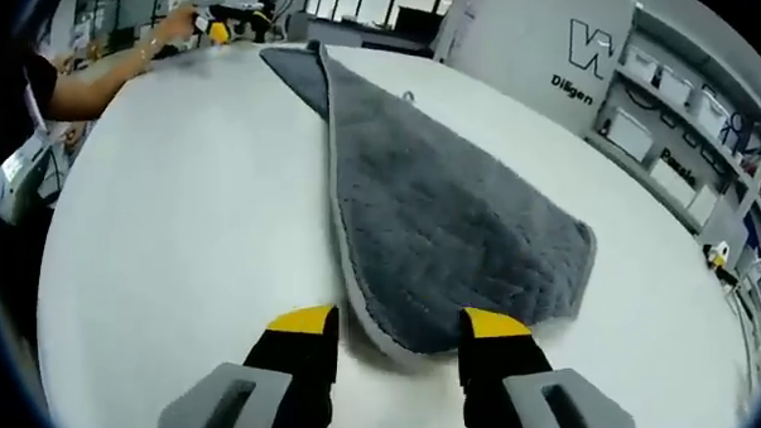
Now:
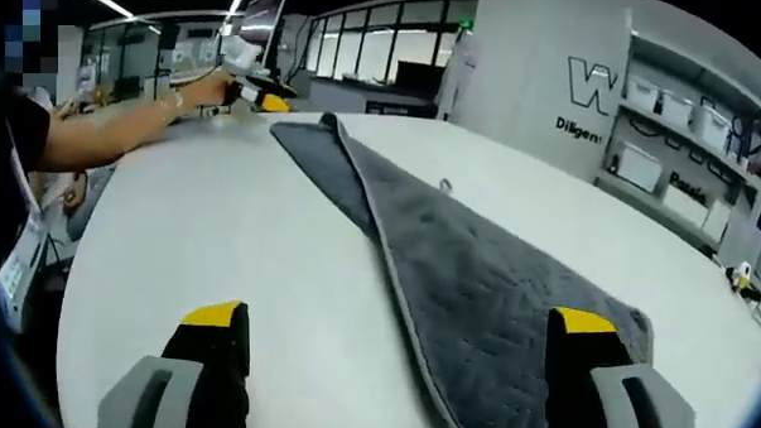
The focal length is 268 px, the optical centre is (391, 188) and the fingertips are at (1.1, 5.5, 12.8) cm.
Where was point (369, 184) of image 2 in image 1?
[334, 87]
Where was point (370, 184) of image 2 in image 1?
[334, 88]
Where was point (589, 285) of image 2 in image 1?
[529, 188]
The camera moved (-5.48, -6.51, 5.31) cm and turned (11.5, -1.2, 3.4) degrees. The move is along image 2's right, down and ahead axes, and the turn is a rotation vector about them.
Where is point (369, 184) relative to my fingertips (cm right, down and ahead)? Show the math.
In image 1: (334, 87)
Lens distortion: too large to triangulate
Depth ~ 35.4 cm
Right of the camera = (x - centre x) * depth / focal length = (369 - 391) * 35.4 / 268 = -2.9 cm
Down from the camera = (y - centre y) * depth / focal length = (184 - 188) * 35.4 / 268 = -0.5 cm
From the fingertips = (right, down, depth) - fingertips = (-2.9, -0.5, 35.4) - (1.1, 5.5, 12.8) = (-4.0, -6.0, 22.6) cm
Would closing now pinch that exact spot? no
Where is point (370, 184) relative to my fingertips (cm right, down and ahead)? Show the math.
In image 1: (334, 88)
Lens distortion: too large to triangulate
Depth ~ 35.1 cm
Right of the camera = (x - centre x) * depth / focal length = (370 - 391) * 35.1 / 268 = -2.8 cm
Down from the camera = (y - centre y) * depth / focal length = (184 - 188) * 35.1 / 268 = -0.5 cm
From the fingertips = (right, down, depth) - fingertips = (-2.8, -0.5, 35.1) - (1.1, 5.5, 12.8) = (-3.9, -6.0, 22.3) cm
Would closing now pinch that exact spot? no
